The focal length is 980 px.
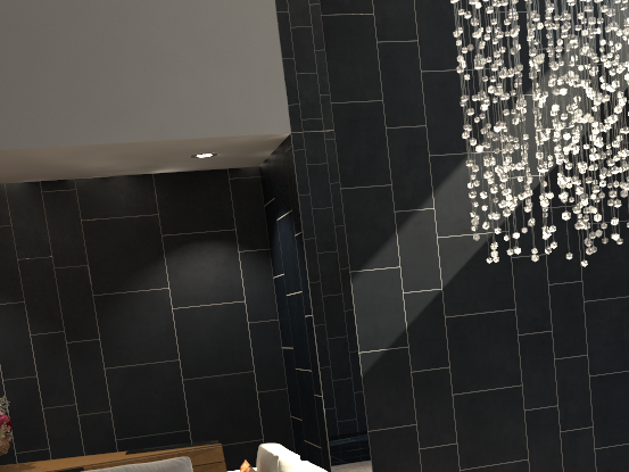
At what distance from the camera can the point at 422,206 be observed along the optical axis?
7.09 metres

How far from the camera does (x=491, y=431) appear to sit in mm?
7035

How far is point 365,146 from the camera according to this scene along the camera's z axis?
277 inches

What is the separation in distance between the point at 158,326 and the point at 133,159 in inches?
52.4

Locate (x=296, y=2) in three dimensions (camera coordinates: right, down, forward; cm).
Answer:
(-10, -147, 703)

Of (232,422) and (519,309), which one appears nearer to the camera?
(519,309)

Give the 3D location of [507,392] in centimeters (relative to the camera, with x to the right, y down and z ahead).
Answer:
(142, 112, 709)

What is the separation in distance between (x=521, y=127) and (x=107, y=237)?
11.6 ft

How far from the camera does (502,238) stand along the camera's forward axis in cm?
719

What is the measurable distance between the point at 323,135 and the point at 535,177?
157 cm

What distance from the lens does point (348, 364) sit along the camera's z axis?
6.85 meters

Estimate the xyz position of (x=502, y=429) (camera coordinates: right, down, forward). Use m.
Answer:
(1.38, 1.39, 7.05)

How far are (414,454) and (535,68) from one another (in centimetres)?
267

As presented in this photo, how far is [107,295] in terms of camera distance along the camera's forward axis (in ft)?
25.7

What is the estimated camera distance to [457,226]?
7.13m

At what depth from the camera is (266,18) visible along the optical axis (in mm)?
6975

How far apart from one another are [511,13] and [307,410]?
3.06m

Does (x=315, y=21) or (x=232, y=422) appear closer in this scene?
(x=315, y=21)

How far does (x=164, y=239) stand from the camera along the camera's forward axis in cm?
796

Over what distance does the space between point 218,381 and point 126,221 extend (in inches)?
55.4
